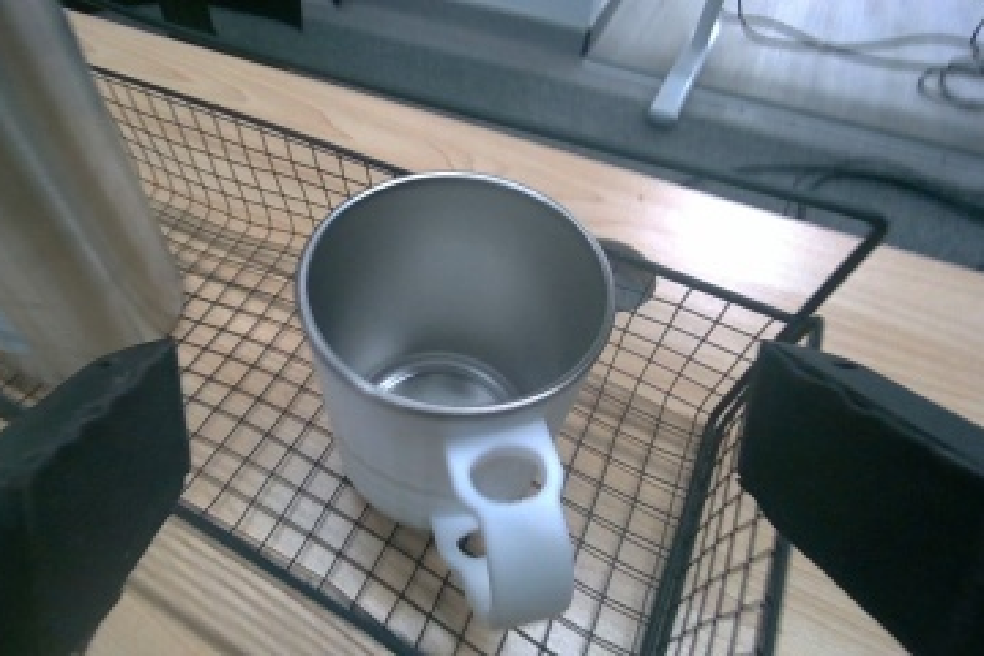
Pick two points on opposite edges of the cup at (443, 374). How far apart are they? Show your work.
Actual size ≈ 11.2 cm
Edges: (421, 525), (473, 177)
Size in pixels = sqrt((473 - 421)^2 + (525 - 177)^2) = 352 px
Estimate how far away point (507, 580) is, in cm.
13.5
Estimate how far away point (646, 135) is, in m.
1.423
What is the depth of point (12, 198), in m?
0.188
